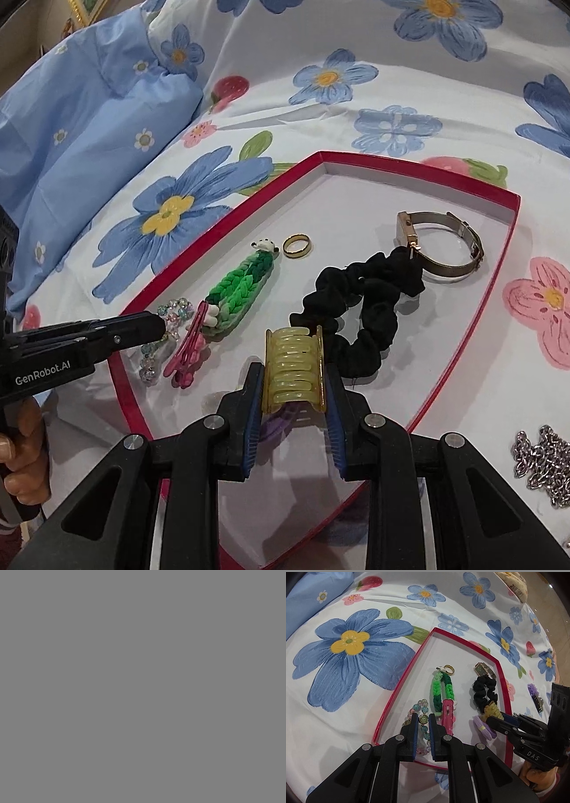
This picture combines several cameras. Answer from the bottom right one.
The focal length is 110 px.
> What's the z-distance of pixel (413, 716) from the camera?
10.9 cm.
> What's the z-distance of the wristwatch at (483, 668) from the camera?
22.1 cm.
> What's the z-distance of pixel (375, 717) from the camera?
12.1 cm.
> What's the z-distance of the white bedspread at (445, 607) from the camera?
31.1 cm.
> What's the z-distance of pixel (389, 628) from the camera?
20.9 cm.
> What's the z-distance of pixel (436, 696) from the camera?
15.7 cm.
